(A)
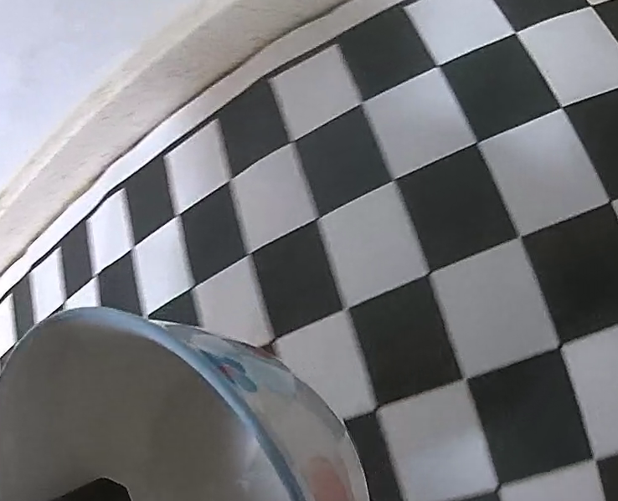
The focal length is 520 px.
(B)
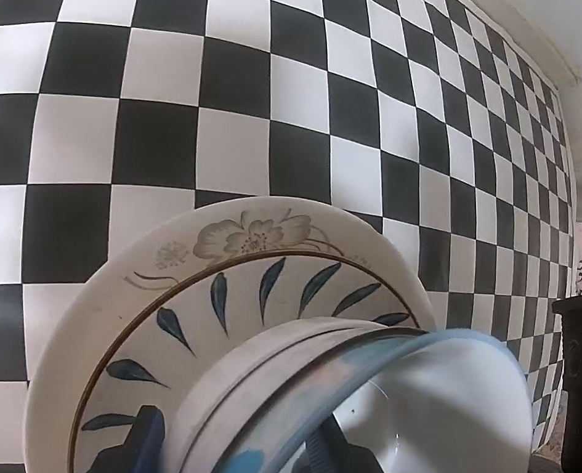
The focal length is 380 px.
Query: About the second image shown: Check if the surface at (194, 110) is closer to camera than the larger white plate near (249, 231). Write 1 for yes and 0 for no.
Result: 0
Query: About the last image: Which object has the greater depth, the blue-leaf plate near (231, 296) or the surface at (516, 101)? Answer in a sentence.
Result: That would be the surface at (516, 101).
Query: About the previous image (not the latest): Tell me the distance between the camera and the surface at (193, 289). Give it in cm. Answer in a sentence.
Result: The surface at (193, 289) sits about 26 centimetres away.
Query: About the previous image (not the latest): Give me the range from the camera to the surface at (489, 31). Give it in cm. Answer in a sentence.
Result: It's roughly 21 centimetres from the lens.
